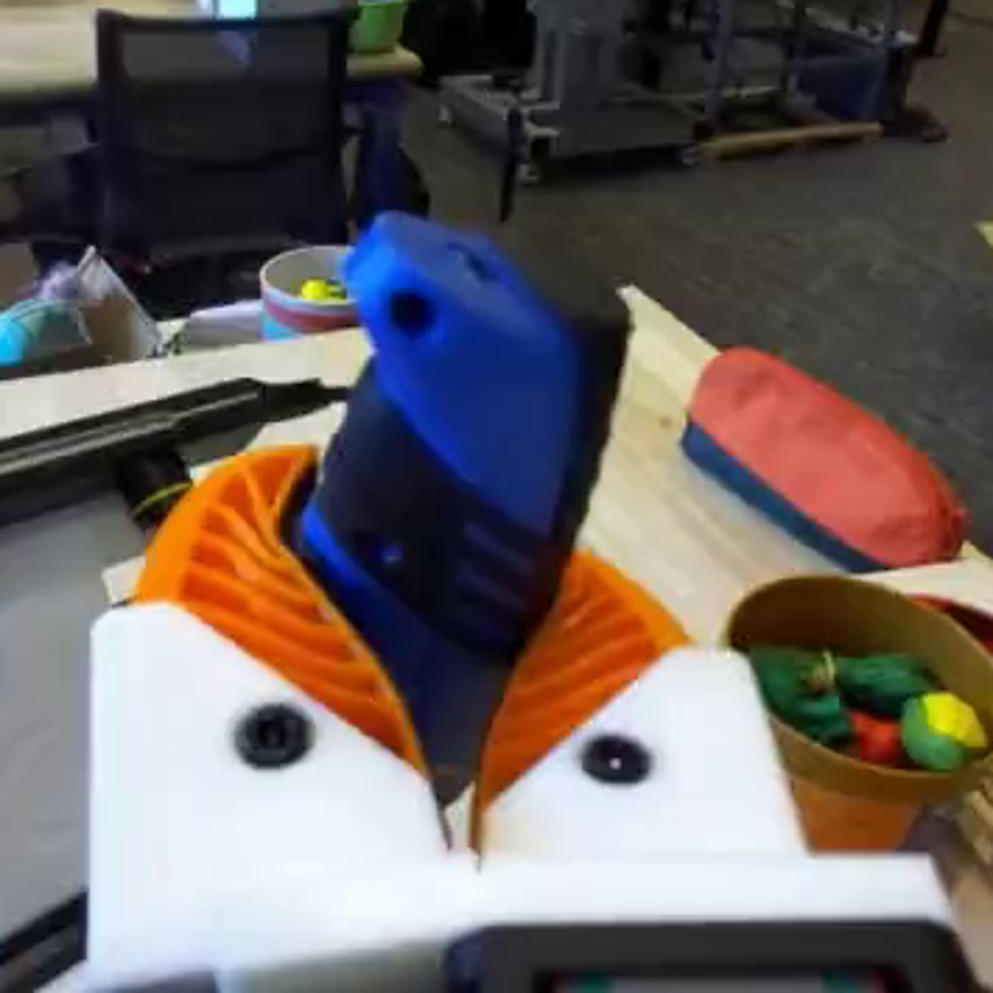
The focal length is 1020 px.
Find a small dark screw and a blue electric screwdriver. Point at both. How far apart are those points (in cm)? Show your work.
Small dark screw: pixel (272, 728), depth ≈ 14.3 cm
Blue electric screwdriver: pixel (457, 471), depth ≈ 15.5 cm
Difference in the image plane ≈ 4.4 cm
Depth difference = 15.5 - 14.3 = 1.2 cm
Straight-line distance = √(difference in the image plane² + depth difference²) = √(4.4² + 1.2²) = 4.6 cm
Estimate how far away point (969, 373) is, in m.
2.988
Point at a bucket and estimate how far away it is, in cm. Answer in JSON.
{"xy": [297, 317], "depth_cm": 100.6}
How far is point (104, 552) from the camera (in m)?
0.280
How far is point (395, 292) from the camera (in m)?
0.146
